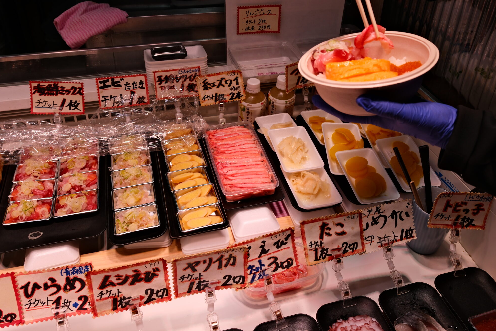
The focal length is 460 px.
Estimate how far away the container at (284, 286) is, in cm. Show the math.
Opposite edges: (244, 300), (303, 248)
True size ≈ 12.6 cm
Size in the image = sqrt((303 - 244)^2 + (300 - 248)^2) = 79 px
Depth = focal length * true size / size in the image = 460 * 12.6 / 79 = 73.4 cm
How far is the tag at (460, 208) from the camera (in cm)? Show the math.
Opposite edges: (432, 209), (489, 211)
True size ≈ 9.1 cm
Size in the image = sqrt((489 - 432)^2 + (211 - 209)^2) = 57 px
Depth = focal length * true size / size in the image = 460 * 9.1 / 57 = 73.4 cm
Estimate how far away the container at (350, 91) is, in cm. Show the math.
Opposite edges: (300, 72), (438, 50)
True size ≈ 20.0 cm
Size in the image = sqrt((438 - 300)^2 + (72 - 50)^2) = 140 px
Depth = focal length * true size / size in the image = 460 * 20.0 / 140 = 65.7 cm
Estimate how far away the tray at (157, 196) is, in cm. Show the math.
Opposite edges: (150, 152), (150, 238)
True size ≈ 15.4 cm
Size in the image = 238 - 152 = 86 px
Depth = focal length * true size / size in the image = 460 * 15.4 / 86 = 82.4 cm
